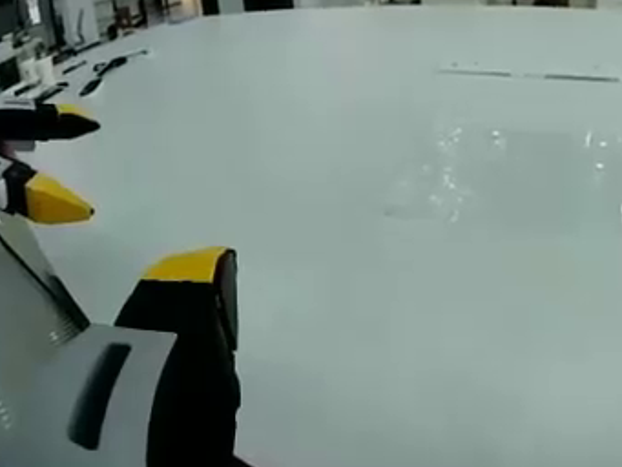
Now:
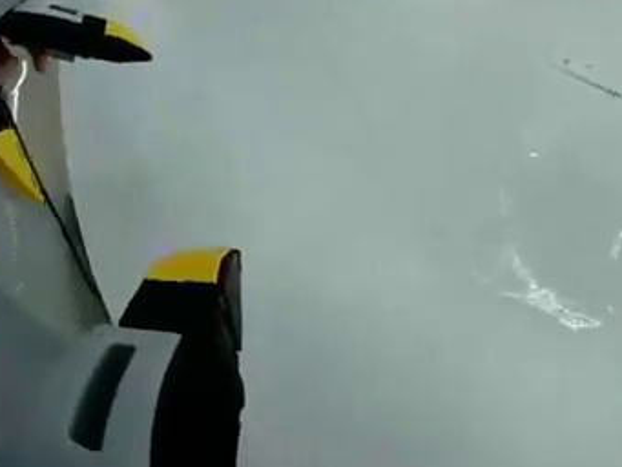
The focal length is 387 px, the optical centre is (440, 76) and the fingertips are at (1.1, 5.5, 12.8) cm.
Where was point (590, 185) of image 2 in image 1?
[505, 140]
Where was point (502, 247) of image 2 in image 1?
[446, 205]
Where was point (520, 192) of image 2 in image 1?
[446, 162]
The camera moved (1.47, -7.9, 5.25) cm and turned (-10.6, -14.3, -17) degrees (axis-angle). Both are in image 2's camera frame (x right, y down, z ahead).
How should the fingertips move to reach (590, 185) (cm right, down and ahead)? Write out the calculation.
In image 1: (505, 140)
Lens distortion: too large to triangulate
Estimated depth ≈ 35.0 cm
Right of the camera ≈ 14.7 cm
Down from the camera ≈ 10.7 cm
Offset = (right, down, depth) - fingertips = (14.7, 10.7, 35.0) - (1.1, 5.5, 12.8) = (13.6, 5.2, 22.2) cm
If I closed now, would that point be between the fingertips? no
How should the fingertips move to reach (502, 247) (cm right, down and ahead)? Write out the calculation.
In image 1: (446, 205)
Lens distortion: too large to triangulate
Estimated depth ≈ 28.1 cm
Right of the camera ≈ 4.9 cm
Down from the camera ≈ 13.4 cm
Offset = (right, down, depth) - fingertips = (4.9, 13.4, 28.1) - (1.1, 5.5, 12.8) = (3.8, 7.9, 15.3) cm
If I closed now, would that point be between the fingertips? no
